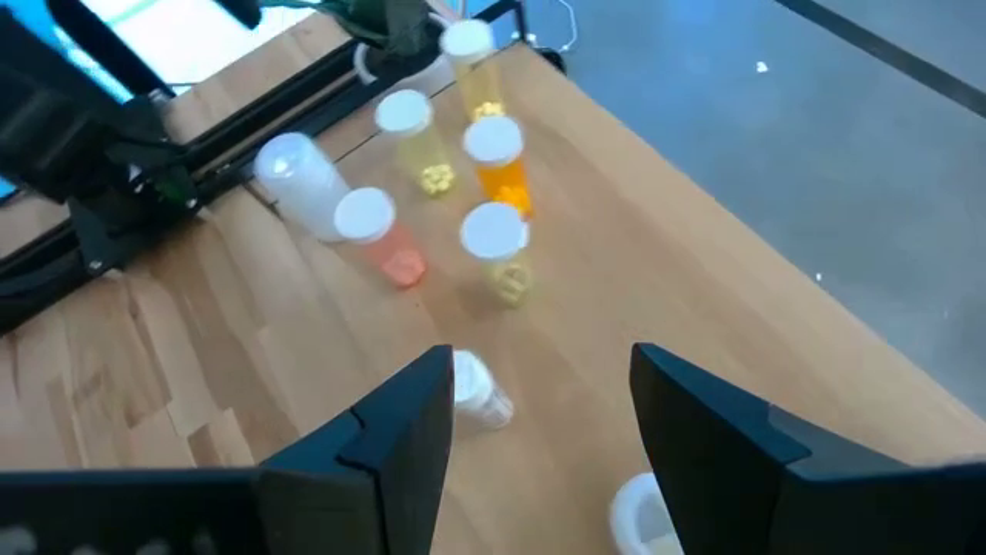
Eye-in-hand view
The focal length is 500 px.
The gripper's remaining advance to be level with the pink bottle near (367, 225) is 11.8 centimeters.
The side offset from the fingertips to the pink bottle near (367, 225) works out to 7.0 centimeters to the left.
